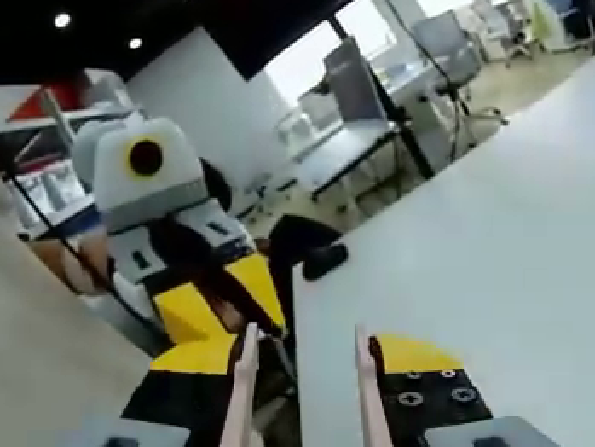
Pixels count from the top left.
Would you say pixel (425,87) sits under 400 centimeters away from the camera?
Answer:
yes
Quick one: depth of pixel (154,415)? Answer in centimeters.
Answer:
6.4 centimeters
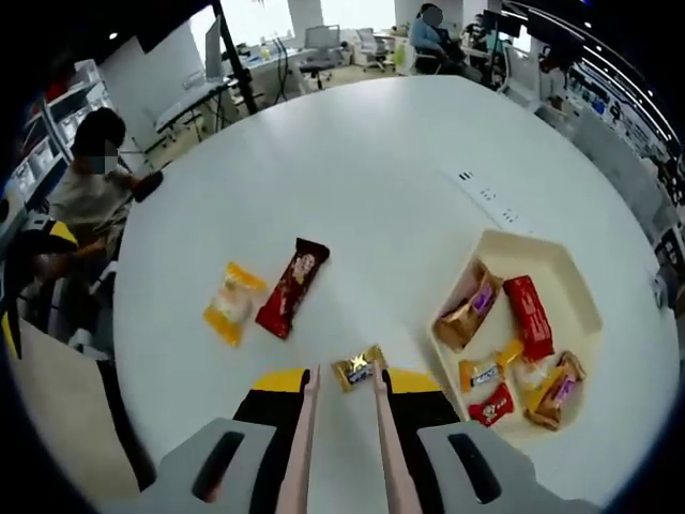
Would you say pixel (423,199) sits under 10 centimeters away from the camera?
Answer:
no
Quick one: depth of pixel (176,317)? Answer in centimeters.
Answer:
24.4 centimeters
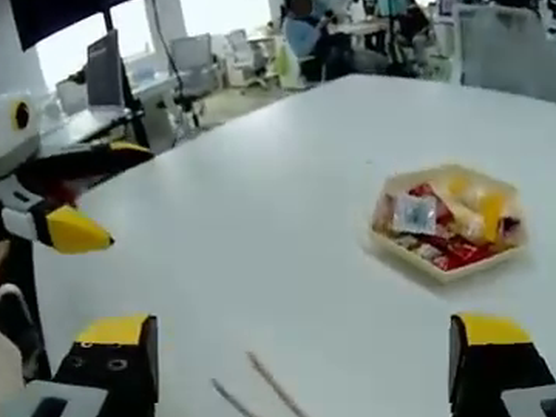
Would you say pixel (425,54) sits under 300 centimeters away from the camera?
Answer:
no
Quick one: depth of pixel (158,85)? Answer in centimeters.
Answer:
205.5 centimeters
